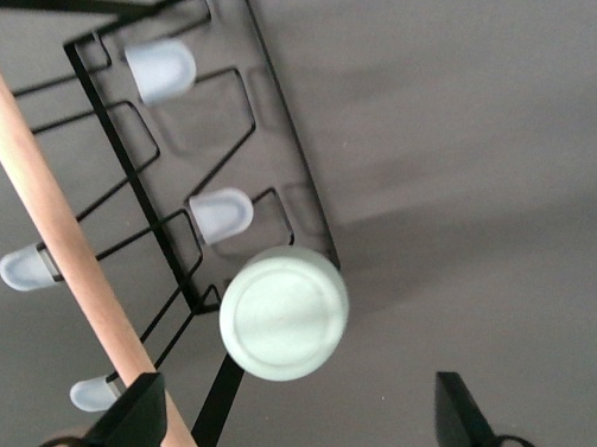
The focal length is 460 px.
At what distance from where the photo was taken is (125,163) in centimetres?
35.3

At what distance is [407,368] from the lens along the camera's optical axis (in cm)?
39.7

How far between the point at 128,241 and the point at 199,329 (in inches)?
3.90

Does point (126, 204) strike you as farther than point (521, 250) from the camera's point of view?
Yes

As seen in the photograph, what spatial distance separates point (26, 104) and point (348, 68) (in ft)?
0.78

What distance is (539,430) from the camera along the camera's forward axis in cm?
40.6

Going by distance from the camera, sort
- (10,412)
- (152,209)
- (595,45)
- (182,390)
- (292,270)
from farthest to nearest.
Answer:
(10,412), (182,390), (152,209), (595,45), (292,270)

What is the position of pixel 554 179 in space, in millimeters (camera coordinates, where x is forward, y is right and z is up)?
(323, 186, 32)

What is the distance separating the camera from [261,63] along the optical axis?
317mm

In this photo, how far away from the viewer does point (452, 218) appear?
0.34 meters

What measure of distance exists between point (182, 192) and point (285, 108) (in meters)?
0.10

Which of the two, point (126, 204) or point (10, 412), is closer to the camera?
point (126, 204)

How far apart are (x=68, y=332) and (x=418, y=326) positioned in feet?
1.02

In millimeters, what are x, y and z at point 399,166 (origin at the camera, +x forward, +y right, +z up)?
(333, 74, 42)

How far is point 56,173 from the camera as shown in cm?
36.4

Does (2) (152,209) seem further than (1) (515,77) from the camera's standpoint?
Yes

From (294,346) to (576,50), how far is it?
0.27 m

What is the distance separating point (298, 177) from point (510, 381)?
0.26 m

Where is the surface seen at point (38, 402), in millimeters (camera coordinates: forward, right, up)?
(457, -254, -176)

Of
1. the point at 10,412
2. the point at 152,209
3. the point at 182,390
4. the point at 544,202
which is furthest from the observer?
the point at 10,412

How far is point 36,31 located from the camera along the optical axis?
327 mm

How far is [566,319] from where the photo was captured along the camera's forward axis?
14.26 inches

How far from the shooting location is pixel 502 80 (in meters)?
0.30
